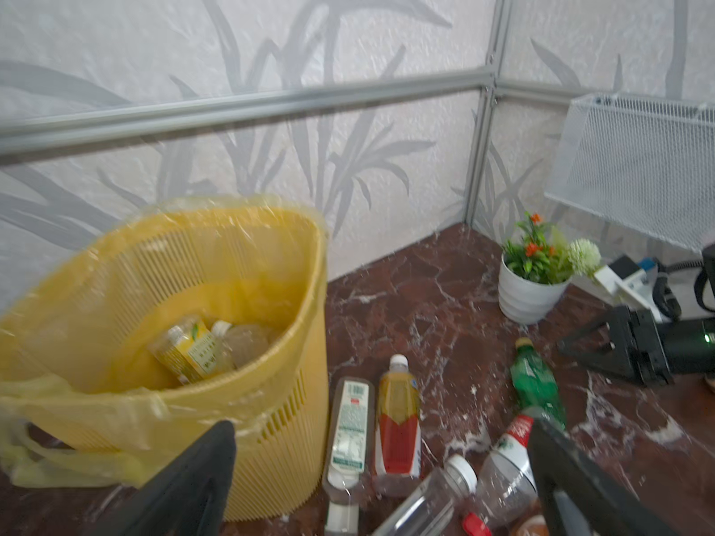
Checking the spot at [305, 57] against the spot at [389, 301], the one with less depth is the spot at [305, 57].
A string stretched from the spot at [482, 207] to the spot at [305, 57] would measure 0.643 meters.
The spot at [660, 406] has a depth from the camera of 0.457 meters.
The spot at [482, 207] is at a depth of 0.915 meters.
